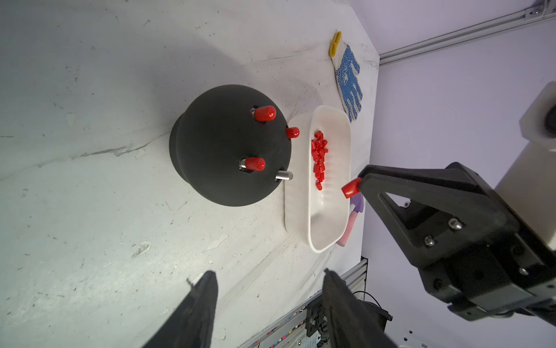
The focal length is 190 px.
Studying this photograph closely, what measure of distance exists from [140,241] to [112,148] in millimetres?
93

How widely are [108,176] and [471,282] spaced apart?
11.78 inches

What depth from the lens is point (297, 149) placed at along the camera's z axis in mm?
331

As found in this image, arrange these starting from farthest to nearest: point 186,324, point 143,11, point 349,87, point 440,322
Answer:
point 440,322, point 349,87, point 143,11, point 186,324

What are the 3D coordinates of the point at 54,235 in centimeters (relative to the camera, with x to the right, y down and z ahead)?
(-18.2, 5.0, 16.2)

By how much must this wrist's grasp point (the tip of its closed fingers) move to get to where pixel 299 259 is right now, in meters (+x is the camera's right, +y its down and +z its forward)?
(0.055, 0.127, 0.327)

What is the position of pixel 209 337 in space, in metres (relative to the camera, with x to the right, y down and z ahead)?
(-0.025, 0.061, 0.076)

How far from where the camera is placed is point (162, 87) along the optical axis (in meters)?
0.212

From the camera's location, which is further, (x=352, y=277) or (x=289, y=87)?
(x=352, y=277)

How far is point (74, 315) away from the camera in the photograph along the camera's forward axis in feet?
0.568

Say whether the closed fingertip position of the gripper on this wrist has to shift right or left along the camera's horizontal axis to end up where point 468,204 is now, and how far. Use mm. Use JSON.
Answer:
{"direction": "right", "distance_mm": 128}

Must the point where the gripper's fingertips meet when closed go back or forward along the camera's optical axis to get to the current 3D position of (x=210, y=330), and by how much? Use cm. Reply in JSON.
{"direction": "back", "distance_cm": 1.9}

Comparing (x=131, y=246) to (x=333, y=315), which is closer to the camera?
(x=333, y=315)

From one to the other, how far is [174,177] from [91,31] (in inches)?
5.56

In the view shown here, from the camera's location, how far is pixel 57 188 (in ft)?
0.529

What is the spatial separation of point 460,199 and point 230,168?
0.541 feet

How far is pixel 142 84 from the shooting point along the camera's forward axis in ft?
0.652

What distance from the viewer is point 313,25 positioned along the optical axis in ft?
1.332

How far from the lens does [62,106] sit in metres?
0.160

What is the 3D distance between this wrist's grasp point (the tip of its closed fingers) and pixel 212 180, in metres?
0.099

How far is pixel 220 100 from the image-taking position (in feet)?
0.545

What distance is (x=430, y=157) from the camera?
0.646m

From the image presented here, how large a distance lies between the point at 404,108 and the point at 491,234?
0.715 m

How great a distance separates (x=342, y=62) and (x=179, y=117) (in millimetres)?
436

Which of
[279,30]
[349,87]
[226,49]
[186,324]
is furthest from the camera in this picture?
[349,87]

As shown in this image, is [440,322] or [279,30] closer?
[279,30]

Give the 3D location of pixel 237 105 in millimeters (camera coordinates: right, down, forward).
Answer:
(-31, -52, 164)
